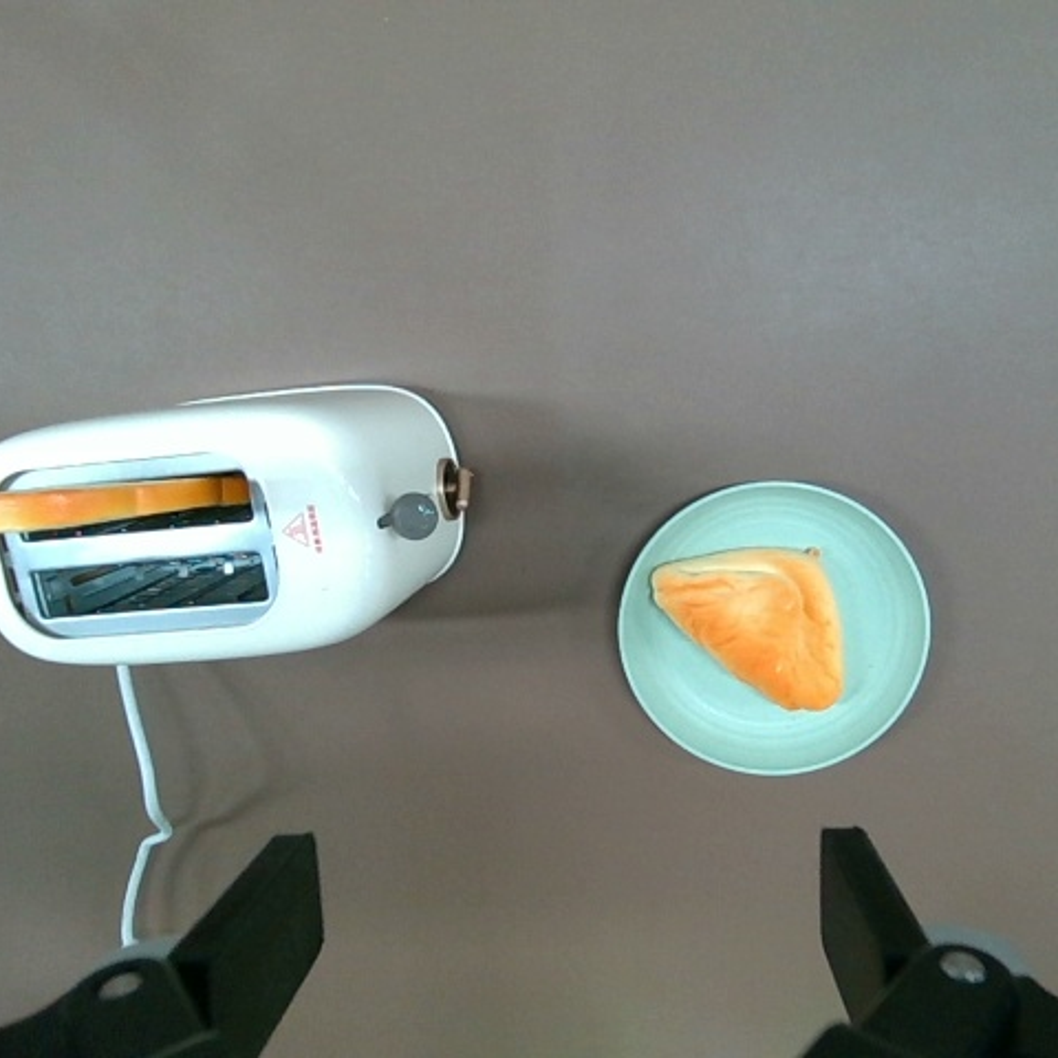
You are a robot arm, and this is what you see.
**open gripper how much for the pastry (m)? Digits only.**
0.100

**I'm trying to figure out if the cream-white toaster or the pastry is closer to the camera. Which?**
cream-white toaster

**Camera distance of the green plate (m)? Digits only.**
0.560

